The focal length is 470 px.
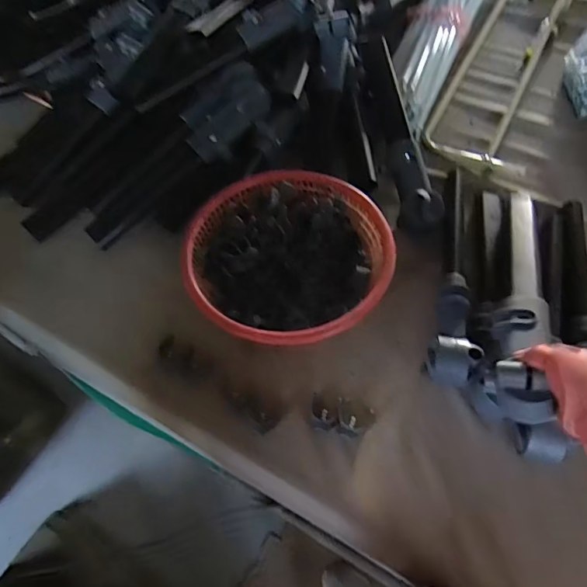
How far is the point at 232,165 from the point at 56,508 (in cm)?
108.4

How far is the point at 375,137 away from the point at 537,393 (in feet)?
1.801

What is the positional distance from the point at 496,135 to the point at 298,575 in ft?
3.616

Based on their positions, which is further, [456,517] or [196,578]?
[196,578]

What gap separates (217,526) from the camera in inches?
51.16

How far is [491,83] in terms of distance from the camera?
1.017 meters

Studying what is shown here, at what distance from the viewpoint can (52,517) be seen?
4.111 feet

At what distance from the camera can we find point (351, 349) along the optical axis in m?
0.695

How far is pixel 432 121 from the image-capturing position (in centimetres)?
96.1

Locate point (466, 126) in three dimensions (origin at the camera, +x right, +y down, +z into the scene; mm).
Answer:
(353, -340, 961)

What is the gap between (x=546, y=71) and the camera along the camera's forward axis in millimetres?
1043

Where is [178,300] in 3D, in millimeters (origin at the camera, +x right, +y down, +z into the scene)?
(-181, 12, 743)

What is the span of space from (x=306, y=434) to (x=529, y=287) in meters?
0.362

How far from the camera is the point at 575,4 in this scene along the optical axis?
1.171 metres

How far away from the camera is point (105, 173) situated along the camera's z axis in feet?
2.845

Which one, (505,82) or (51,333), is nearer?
(51,333)

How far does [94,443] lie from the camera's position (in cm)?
137.1

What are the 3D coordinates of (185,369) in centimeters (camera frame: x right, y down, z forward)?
(-15.7, 11.1, 68.7)

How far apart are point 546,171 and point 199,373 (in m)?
0.749

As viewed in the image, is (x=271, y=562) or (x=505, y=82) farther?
(x=271, y=562)

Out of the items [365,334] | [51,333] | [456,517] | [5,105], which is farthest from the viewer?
[5,105]

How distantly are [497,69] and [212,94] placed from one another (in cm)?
64.0

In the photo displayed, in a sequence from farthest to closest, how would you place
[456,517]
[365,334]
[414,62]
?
[414,62]
[365,334]
[456,517]
